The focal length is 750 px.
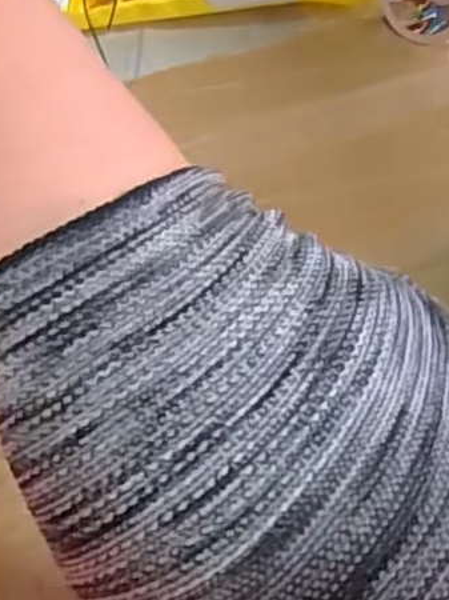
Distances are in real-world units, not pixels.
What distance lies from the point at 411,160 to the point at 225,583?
0.693 feet

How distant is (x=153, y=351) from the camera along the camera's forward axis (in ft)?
0.419

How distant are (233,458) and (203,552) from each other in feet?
0.048

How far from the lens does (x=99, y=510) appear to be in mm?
128

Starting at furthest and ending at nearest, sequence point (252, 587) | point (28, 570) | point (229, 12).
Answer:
point (229, 12)
point (28, 570)
point (252, 587)

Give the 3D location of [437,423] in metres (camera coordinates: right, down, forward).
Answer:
(0.037, 0.021, 0.128)

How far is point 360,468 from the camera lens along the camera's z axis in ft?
0.398

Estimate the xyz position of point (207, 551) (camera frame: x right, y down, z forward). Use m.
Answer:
(-0.002, 0.038, 0.121)

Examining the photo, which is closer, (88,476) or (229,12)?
(88,476)

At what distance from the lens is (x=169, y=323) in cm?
13.0

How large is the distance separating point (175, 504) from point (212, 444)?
0.035 feet

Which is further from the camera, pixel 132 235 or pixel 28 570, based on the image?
pixel 28 570

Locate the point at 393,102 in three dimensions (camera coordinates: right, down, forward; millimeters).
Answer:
(73, -86, 312)

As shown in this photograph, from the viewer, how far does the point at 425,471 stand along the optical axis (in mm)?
123

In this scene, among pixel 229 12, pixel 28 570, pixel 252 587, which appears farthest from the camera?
pixel 229 12

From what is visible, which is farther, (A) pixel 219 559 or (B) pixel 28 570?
(B) pixel 28 570

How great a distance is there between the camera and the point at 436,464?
0.406 feet

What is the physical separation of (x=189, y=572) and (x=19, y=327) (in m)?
0.049

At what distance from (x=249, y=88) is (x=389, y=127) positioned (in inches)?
2.54

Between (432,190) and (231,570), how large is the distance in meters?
0.202

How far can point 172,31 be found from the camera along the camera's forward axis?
1.171 feet

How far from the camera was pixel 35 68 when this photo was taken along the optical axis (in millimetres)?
178

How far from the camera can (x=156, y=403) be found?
0.125 meters
